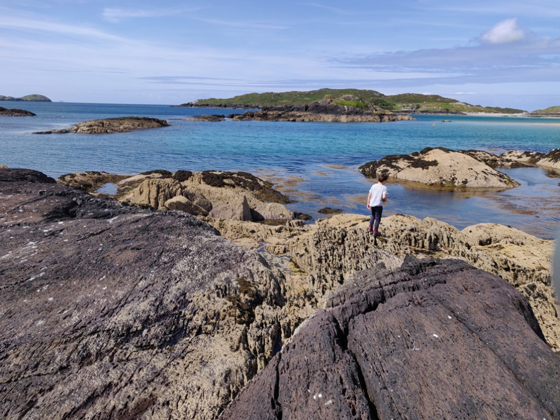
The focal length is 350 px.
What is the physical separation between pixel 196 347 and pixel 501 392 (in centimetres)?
380

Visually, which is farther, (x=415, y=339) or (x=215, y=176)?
(x=215, y=176)

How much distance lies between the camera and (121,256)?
6.54m

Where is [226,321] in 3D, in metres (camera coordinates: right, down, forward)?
(-0.85, 1.78, 5.61)

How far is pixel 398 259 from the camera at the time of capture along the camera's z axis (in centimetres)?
803

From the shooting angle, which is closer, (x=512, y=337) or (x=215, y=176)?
(x=512, y=337)

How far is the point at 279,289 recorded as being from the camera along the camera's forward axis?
6.77 meters

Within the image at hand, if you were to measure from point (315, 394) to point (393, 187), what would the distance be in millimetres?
23994

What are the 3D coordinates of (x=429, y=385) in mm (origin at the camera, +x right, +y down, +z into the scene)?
(1604, 1881, 3791)

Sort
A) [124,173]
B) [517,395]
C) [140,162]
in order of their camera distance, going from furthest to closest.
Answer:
1. [140,162]
2. [124,173]
3. [517,395]

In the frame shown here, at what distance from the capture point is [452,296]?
5.04 m

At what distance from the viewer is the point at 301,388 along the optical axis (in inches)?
155

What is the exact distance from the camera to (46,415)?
4.04 m

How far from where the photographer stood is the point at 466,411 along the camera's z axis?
351cm

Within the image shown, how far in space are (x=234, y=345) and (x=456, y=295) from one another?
130 inches

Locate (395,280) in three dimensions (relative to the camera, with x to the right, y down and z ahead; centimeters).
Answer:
(180, 109, 549)

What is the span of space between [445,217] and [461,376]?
15.7m

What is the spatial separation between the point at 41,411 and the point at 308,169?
29469 millimetres

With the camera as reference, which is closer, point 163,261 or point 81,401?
point 81,401

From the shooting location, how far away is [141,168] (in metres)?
30.6

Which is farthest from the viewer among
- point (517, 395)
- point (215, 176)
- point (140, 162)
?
point (140, 162)

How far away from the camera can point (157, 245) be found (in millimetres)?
7000

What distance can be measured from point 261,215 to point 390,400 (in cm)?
1252
